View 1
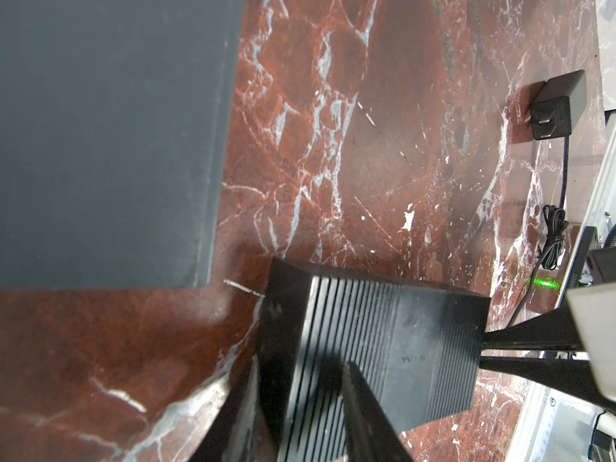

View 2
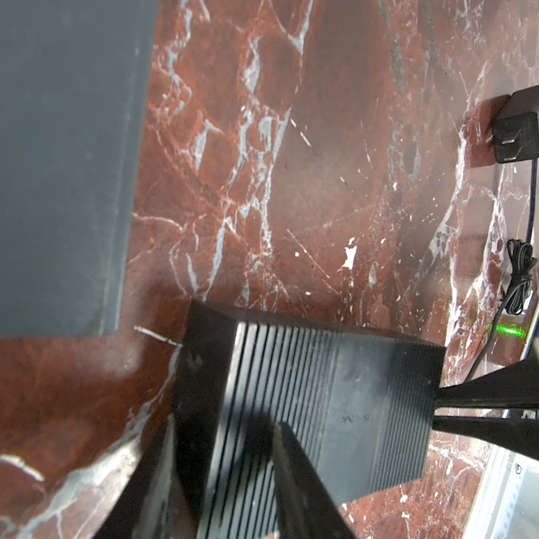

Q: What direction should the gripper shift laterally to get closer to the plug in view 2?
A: right
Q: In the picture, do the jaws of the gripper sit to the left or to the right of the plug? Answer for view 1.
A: left
